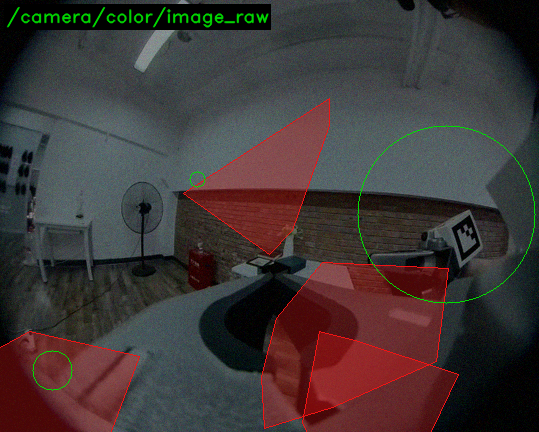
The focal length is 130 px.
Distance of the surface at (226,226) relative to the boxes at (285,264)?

3.7 feet

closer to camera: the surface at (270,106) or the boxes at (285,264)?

the boxes at (285,264)

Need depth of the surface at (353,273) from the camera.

3.4 feet

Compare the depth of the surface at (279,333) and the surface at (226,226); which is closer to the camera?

the surface at (279,333)

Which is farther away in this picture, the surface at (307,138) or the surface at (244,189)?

the surface at (244,189)

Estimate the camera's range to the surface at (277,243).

4.5 feet

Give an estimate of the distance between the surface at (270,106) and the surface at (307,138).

2.5 feet

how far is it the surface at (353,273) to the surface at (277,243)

2.7 feet

